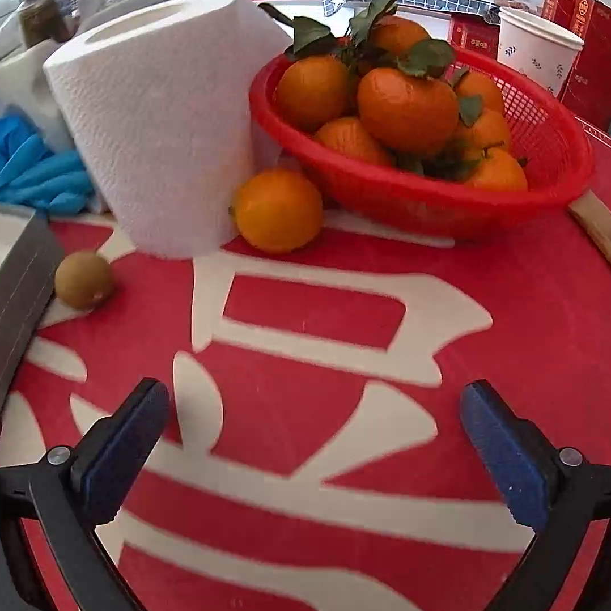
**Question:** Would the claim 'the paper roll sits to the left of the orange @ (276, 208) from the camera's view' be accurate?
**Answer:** yes

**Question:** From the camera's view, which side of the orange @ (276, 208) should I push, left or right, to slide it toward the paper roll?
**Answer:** right

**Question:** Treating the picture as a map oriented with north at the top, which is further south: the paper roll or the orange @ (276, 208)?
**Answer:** the orange

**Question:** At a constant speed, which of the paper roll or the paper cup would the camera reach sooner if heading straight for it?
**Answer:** the paper roll

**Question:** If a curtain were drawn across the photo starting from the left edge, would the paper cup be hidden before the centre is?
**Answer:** no

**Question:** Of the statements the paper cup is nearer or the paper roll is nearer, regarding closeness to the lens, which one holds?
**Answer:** the paper roll is nearer

